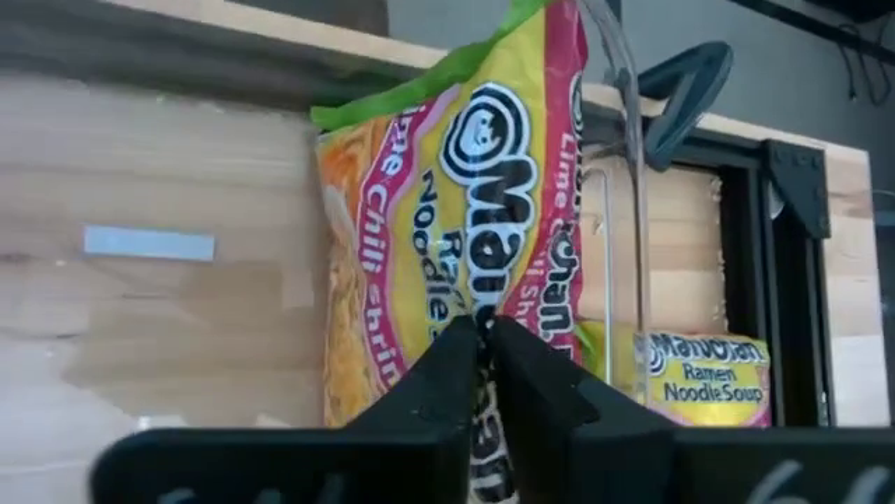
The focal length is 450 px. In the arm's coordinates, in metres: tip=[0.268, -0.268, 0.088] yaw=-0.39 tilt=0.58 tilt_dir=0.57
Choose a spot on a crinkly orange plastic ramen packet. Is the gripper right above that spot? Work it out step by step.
Crinkly orange plastic ramen packet: pixel (449, 154)
Where the gripper would land: (387, 319)
Gap right in the image ≈ -0.006 m (as if seen from straight overhead; perspective puts the point's pixel right of the landing spot)
Gap up in the image ≈ 0.046 m
Image right, in the arm's axes = (cos(yaw), sin(yaw)) = (cos(-0.39), sin(-0.39)) = (0.925, -0.380)
Image up, in the arm's axes = (-sin(yaw), cos(yaw)) = (0.380, 0.925)
Move = gap right × image right + gap up × image up = -0.006 × (0.925, -0.380) + 0.046 × (0.380, 0.925) = (0.012, 0.045) m
Goal = tip + move = (0.268, -0.268) + (0.012, 0.045) = (0.280, -0.223) m
Length of the move = √(0.012² + 0.045²) = 0.047 m
Lined up (within 0.02 m)? 0.047 ≥ 0.02, so no
